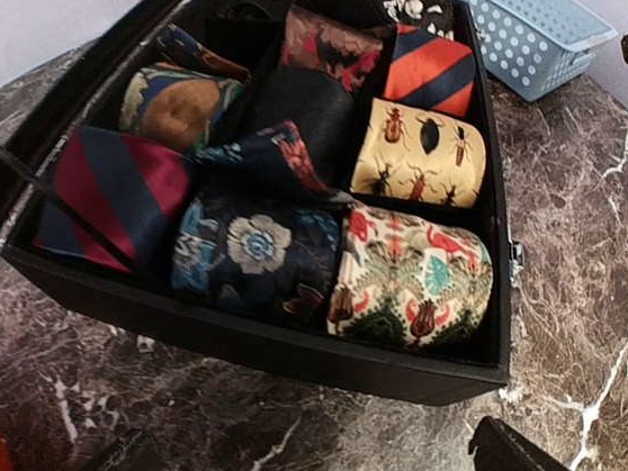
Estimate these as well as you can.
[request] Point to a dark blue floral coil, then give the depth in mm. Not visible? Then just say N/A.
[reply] <253, 251>, 149 mm
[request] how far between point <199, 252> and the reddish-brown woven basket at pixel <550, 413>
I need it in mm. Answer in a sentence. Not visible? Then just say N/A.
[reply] N/A
